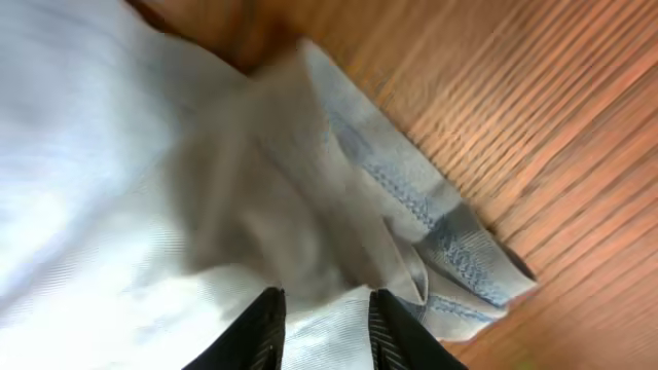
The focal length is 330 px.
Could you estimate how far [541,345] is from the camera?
15.3 centimetres

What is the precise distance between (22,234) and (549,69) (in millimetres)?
164

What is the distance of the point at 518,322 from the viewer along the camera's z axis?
5.64 inches

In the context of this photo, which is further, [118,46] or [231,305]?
[231,305]

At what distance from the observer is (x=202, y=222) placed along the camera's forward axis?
0.349ft

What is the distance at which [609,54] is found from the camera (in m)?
0.09

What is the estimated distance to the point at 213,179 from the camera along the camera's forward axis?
100 mm

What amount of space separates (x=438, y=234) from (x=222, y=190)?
0.07m

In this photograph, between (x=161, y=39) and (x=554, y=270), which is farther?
(x=554, y=270)

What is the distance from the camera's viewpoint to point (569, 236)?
4.68 inches

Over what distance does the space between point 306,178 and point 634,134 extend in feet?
0.32

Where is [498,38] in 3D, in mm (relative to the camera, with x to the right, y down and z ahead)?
(43, -36, 83)

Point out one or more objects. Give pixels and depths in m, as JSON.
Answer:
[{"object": "shirt", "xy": [154, 154], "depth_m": 0.095}, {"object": "stitched hem", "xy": [432, 216], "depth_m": 0.106}]

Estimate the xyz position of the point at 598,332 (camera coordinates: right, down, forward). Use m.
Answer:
(0.124, 0.068, 0.150)

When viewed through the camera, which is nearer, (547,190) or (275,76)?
(275,76)

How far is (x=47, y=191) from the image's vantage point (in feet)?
0.32

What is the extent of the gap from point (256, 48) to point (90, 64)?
4.0 centimetres

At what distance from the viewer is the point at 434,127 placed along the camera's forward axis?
0.10 meters
